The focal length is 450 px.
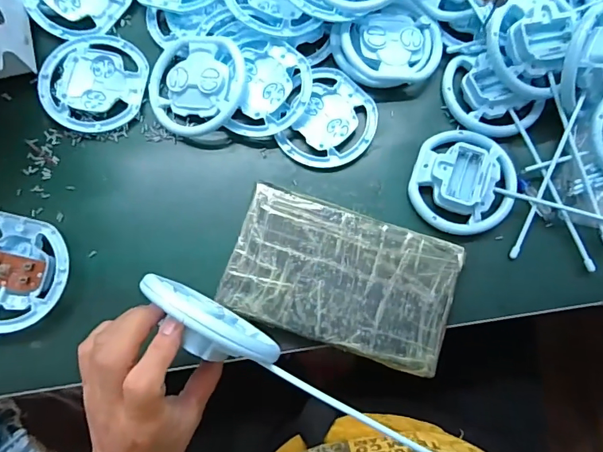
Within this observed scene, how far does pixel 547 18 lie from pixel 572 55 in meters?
0.049

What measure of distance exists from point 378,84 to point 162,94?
0.220 m

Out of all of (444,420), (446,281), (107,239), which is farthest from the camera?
(444,420)

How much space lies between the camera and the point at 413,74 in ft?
1.496

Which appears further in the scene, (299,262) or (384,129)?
(384,129)

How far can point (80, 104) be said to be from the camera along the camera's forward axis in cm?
46.7

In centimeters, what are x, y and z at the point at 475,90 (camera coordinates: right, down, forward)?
(17.5, -13.6, 44.6)

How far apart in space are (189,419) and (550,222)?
36.5 cm

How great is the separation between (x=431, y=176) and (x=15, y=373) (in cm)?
41.8

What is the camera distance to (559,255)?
428 millimetres

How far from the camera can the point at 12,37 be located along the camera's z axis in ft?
1.470

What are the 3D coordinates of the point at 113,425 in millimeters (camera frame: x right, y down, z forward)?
(-115, 122, 287)

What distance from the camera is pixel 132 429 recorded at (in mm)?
281

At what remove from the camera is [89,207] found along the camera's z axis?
454 mm

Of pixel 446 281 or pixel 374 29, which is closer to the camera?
pixel 446 281

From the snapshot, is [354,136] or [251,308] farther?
[354,136]

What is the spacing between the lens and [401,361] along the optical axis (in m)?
0.390

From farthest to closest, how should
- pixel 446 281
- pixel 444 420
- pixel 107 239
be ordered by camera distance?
pixel 444 420 → pixel 107 239 → pixel 446 281

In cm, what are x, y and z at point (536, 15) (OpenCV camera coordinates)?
(22.1, -19.8, 41.3)

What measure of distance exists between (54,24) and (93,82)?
79 millimetres

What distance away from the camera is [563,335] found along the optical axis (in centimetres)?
75.7

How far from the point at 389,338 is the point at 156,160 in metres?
0.282

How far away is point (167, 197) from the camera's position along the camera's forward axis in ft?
1.477
